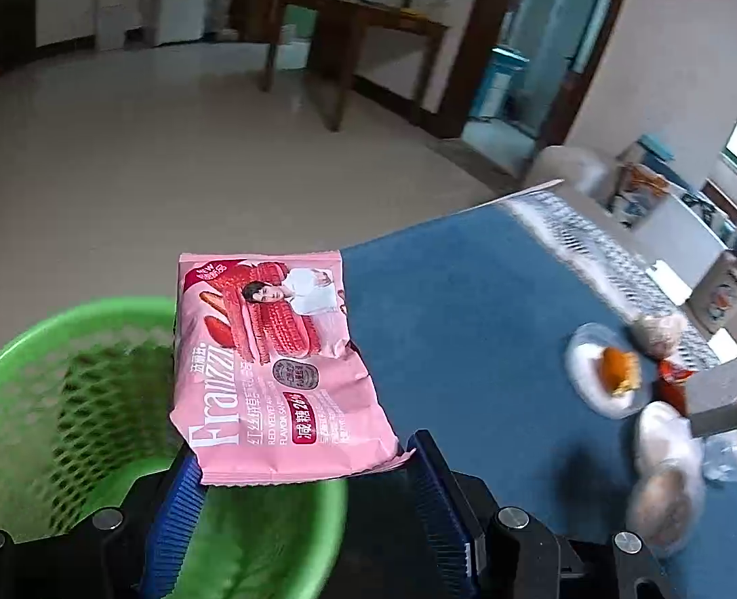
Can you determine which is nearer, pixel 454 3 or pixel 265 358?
pixel 265 358

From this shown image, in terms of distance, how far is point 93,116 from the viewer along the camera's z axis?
184.3 centimetres

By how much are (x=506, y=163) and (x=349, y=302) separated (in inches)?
113.37

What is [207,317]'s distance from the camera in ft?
0.462

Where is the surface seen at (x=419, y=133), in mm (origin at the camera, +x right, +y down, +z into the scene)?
(369, -1119, 2658)

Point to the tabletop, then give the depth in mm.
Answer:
[477,347], 308 mm

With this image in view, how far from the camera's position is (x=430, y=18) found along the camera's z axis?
2302mm

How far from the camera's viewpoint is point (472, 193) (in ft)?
7.228

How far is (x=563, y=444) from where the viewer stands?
0.266m

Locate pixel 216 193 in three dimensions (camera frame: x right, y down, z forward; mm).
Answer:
(-592, -432, 1550)

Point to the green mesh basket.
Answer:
[50,415]

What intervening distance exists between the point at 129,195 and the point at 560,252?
1527mm

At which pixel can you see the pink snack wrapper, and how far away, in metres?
(281,374), 0.128 metres

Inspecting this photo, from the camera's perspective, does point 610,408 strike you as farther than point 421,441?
Yes

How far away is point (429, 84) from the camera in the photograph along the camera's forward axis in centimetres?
255.6

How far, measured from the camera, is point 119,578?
0.052m

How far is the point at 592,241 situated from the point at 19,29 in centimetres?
463.2

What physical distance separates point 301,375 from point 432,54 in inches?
112.05

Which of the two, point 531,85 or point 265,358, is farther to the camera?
point 531,85

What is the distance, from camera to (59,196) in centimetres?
129.8
